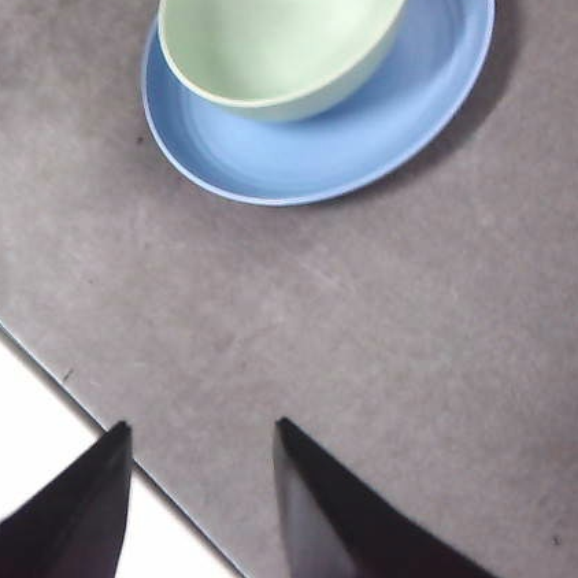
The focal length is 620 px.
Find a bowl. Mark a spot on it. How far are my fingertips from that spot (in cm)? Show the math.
Where the fingertips would meet: at (204, 440), depth ≈ 12.3 cm
Bowl: at (273, 41), depth ≈ 38.6 cm
Ahead = object depth - fingertip depth = 38.6 - 12.3 = 26.3 cm
Right of the fingertips ≈ 4.5 cm
Down from the fingertips ≈ -18.6 cm
Distance = √(ahead² + right² + down²) = √(26.3² + 4.5² + (-18.6)²) = 32.5 cm
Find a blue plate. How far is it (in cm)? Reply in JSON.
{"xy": [308, 160], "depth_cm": 35.5}
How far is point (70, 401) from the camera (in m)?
0.38
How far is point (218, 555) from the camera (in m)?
0.32
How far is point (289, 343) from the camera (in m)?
0.33
